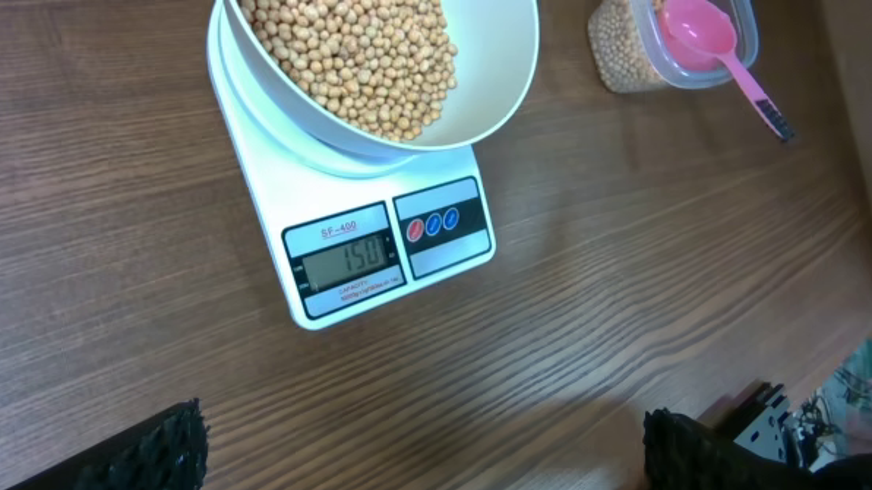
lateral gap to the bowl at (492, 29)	3.3 centimeters to the right.
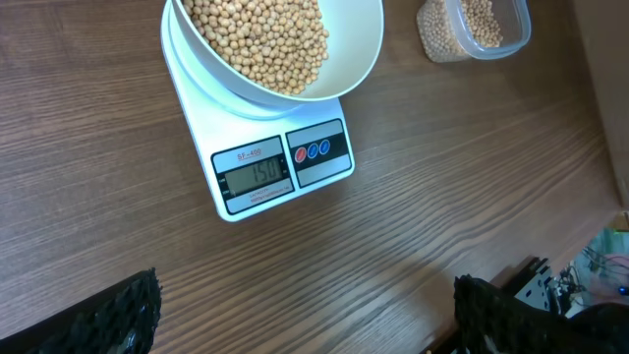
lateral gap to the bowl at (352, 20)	3.3 centimeters to the right.
